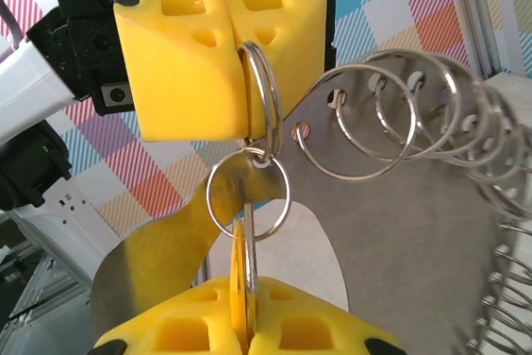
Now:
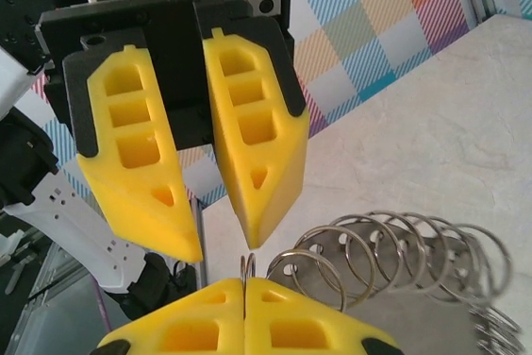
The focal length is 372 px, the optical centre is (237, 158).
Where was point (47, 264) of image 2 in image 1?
[33, 283]
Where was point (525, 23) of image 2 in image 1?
[530, 81]
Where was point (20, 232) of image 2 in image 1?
[6, 248]
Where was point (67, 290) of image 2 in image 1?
[54, 311]
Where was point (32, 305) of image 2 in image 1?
[13, 325]
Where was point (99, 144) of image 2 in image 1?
moved
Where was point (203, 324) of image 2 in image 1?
on the gripper
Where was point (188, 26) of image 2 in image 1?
moved
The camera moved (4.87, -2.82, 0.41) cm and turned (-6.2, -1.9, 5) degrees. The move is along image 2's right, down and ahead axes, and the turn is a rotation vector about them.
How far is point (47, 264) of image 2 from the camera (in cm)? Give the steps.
Same point in image 1: (33, 283)
Lens distortion: small
Corrected for the turn = (33, 283) rotated by (6.2, 1.9, -5) degrees = (64, 254)
Parallax in x = 64 - 47 = 17 px
Pixels from centre = 64 - 237 = -173 px
Depth = (focal length * move right - pixels from centre * move ahead) / parallax = (372 * 4.87 - (-173) * 0.41) / 17 = (1811.64 - (-70.93)) / 17 = 1882.57 / 17 = 110.7 cm
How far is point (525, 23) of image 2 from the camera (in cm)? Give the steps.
Same point in image 1: (530, 81)
Lens distortion: small
Corrected for the turn = (530, 81) rotated by (6.2, 1.9, -5) degrees = (551, 7)
Parallax in x = 551 - 525 = 26 px
Pixels from centre = 551 - 237 = 314 px
Depth = (focal length * move right - pixels from centre * move ahead) / parallax = (372 * 4.87 - 314 * 0.41) / 26 = (1811.64 - 128.74) / 26 = 1682.9 / 26 = 64.7 cm
